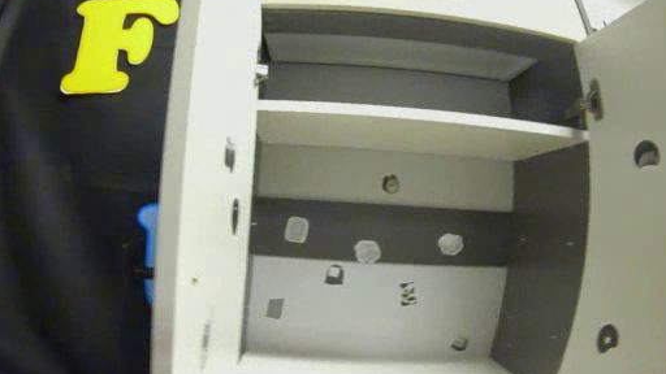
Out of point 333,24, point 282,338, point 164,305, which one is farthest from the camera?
point 282,338

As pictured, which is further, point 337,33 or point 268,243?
point 268,243

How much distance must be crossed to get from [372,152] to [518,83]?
346mm

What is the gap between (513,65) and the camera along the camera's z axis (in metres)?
0.704

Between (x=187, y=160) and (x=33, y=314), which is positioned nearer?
(x=187, y=160)

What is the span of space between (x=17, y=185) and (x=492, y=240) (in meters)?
1.066

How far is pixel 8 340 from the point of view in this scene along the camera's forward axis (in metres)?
0.714

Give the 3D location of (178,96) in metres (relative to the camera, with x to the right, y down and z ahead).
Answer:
(-0.094, -0.066, 0.242)

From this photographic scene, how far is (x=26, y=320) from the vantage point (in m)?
0.746

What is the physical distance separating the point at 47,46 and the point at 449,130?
0.974 m

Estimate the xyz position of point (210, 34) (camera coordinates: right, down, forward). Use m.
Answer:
(-0.084, -0.129, 0.277)

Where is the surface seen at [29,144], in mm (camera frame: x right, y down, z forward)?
(-706, -128, 789)

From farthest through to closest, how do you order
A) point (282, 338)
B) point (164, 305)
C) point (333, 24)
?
point (282, 338) → point (333, 24) → point (164, 305)

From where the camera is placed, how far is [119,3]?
34.88 inches

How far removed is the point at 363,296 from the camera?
770mm

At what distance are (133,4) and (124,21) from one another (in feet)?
0.208

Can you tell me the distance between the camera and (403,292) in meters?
0.777

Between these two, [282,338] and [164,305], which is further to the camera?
[282,338]

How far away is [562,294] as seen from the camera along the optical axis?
0.569 m

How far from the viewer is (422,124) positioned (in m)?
0.557

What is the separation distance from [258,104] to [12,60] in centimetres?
82.9

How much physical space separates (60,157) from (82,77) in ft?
0.775

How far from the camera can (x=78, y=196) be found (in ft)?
2.650
